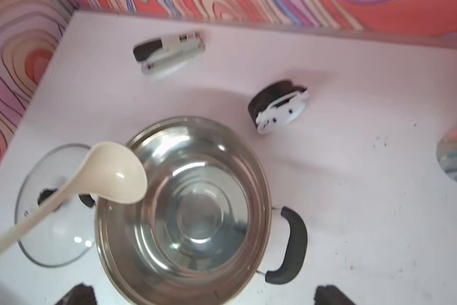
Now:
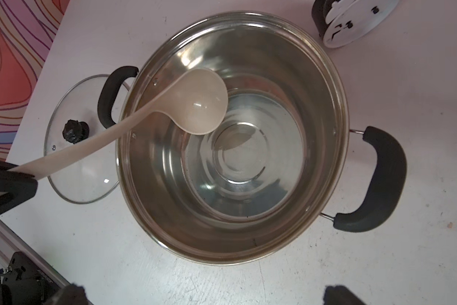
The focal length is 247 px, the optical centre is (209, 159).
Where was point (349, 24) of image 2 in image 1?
[274, 120]
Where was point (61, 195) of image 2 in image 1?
[32, 260]
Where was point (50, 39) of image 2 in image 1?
[23, 107]
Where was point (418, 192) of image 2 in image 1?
[330, 243]
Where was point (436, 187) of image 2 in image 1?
[341, 239]
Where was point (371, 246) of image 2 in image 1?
[301, 288]
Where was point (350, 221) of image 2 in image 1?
[275, 277]
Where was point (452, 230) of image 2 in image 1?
[353, 271]
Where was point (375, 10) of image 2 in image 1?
[290, 111]
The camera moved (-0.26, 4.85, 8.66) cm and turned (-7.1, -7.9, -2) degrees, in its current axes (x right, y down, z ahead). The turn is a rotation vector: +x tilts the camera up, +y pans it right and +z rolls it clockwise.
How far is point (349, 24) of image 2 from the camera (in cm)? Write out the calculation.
Match in image 1: (274, 120)
Lens distortion: small, but non-square pixels can throw off triangulation
Estimated depth ≈ 31.1 cm
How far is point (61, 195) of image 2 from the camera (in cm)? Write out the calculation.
Match in image 1: (32, 260)
Lens distortion: small, but non-square pixels can throw off triangulation
Estimated depth ≈ 50.2 cm
